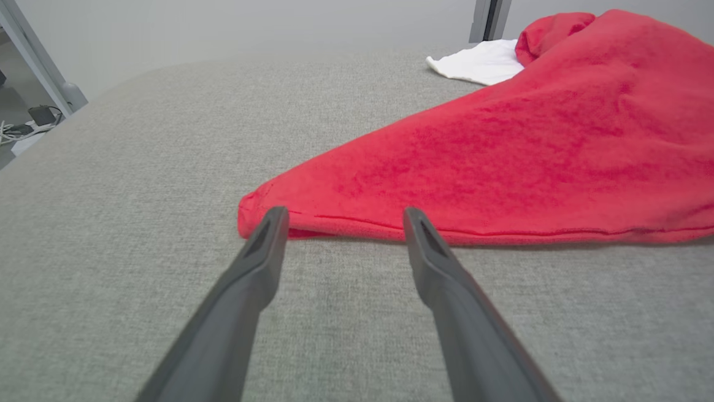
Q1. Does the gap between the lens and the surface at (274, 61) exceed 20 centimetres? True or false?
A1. True

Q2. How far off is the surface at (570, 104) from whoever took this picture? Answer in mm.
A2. 170 millimetres

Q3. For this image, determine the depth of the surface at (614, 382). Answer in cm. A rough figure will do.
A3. 11 centimetres

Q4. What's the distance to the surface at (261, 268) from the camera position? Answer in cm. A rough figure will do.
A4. 8 centimetres

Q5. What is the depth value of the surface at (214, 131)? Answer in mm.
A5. 241 millimetres

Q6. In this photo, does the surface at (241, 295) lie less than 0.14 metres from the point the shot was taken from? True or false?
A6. True

